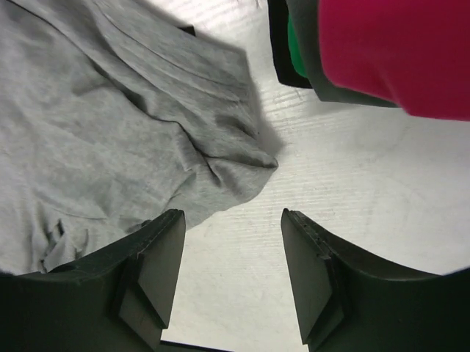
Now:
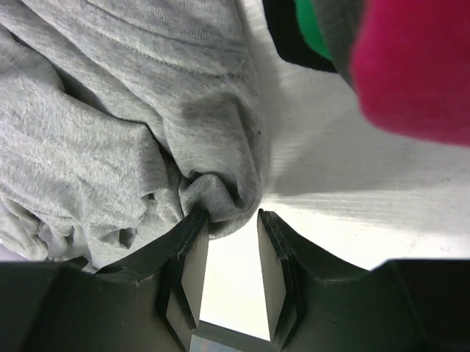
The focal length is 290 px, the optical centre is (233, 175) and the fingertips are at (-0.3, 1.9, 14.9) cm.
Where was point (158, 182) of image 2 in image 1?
[194, 161]
